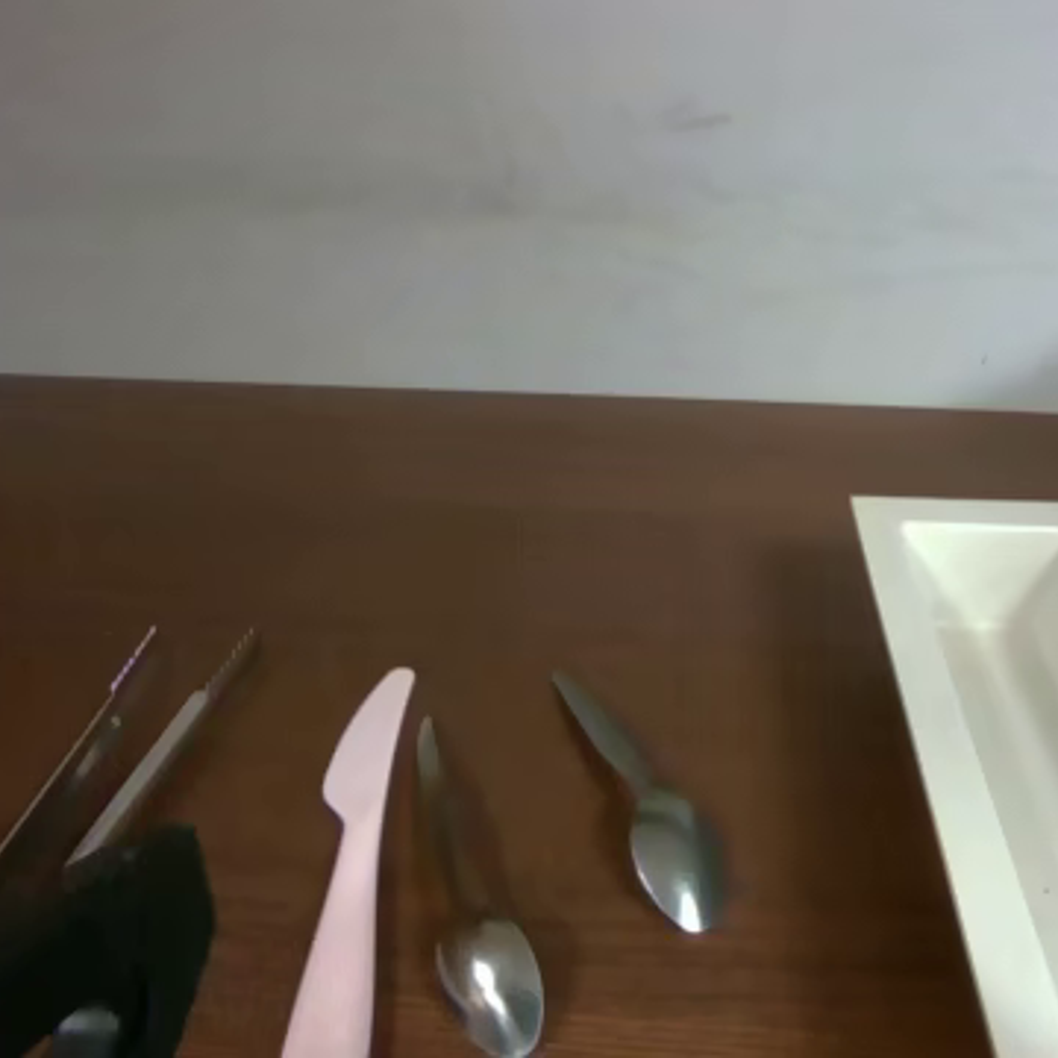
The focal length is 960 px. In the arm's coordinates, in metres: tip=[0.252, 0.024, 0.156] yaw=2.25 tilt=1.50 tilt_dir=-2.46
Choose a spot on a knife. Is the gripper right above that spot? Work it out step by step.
Knife: pixel (357, 853)
Going straight down, the gripper lands: below the picture
Error right in the picture ≈ -0.096 m
Error up in the picture ≈ 0.143 m
Picture right, in the arm's axes = (cos(yaw), sin(yaw)) = (cos(2.25), sin(2.25)) = (-0.628, 0.778)
Picture up, in the arm's axes = (-sin(yaw), cos(yaw)) = (-0.778, -0.628)
Move = error right × picture right + error up × picture up = -0.096 × (-0.628, 0.778) + 0.143 × (-0.778, -0.628) = (-0.051, -0.164) m
Target = tip + move = (0.252, 0.024) + (-0.051, -0.164) = (0.201, -0.140) m
Distance to move = √((-0.051)² + (-0.164)²) = 0.172 m
Lined up (within 0.02 m)? 0.172 ≥ 0.02, so no
